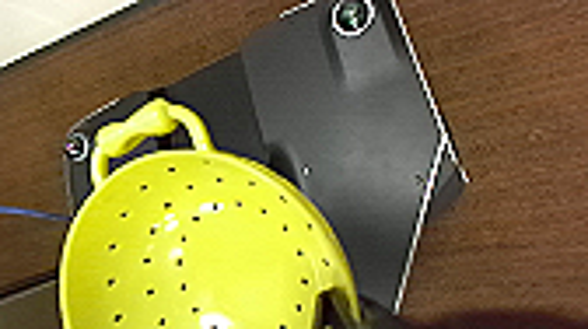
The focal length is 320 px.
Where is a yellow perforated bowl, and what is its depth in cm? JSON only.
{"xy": [201, 253], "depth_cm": 15.7}
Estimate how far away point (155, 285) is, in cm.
15.4
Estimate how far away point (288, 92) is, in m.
0.45
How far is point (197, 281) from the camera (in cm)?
15.6
